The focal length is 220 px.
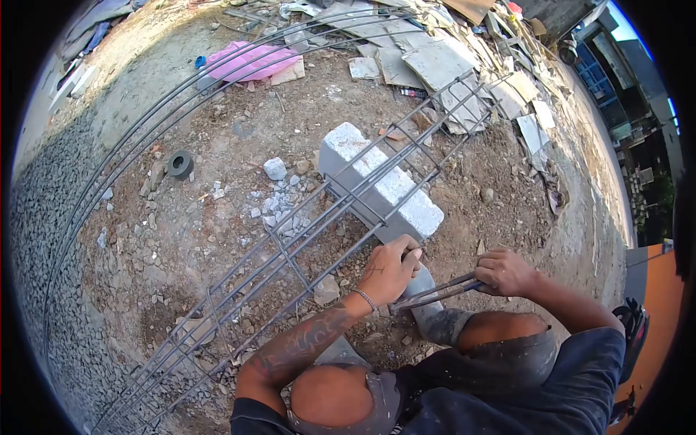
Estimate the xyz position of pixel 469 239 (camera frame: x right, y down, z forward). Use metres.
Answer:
(0.385, 0.049, 0.646)

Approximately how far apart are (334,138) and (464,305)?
62.2 cm

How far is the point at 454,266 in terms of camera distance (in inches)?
24.53

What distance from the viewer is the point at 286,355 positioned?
0.254m

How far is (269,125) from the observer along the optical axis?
1.988 feet

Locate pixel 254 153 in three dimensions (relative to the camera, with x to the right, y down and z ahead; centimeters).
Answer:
(-28.0, -20.6, 58.7)

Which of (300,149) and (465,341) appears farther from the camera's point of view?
(300,149)

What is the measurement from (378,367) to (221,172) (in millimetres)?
723

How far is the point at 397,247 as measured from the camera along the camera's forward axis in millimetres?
320

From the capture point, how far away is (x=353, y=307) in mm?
276

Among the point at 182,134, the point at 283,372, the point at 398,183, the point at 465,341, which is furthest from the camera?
the point at 182,134

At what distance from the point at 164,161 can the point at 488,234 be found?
3.715ft

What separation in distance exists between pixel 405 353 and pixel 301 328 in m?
0.431

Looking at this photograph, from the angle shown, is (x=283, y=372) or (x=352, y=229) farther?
(x=352, y=229)

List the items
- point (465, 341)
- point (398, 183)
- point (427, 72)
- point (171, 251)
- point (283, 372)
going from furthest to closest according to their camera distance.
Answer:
1. point (427, 72)
2. point (171, 251)
3. point (398, 183)
4. point (465, 341)
5. point (283, 372)

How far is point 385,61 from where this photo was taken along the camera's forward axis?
2.136 feet

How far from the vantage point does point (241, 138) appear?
23.15 inches

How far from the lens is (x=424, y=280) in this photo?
54.9cm

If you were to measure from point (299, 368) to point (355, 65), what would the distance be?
87.9 centimetres

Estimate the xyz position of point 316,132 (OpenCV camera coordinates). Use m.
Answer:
(-0.102, -0.273, 0.619)

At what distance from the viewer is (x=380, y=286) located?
29.1 centimetres

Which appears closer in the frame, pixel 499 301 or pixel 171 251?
pixel 171 251

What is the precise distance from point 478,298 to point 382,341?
35.2 cm
